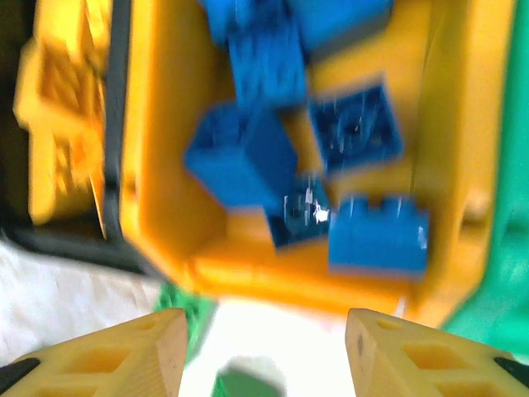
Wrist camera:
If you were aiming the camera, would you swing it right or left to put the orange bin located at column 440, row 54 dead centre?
right

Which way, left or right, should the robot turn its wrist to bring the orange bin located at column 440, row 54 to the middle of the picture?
right

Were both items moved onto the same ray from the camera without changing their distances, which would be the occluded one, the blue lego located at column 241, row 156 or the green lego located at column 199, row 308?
the green lego

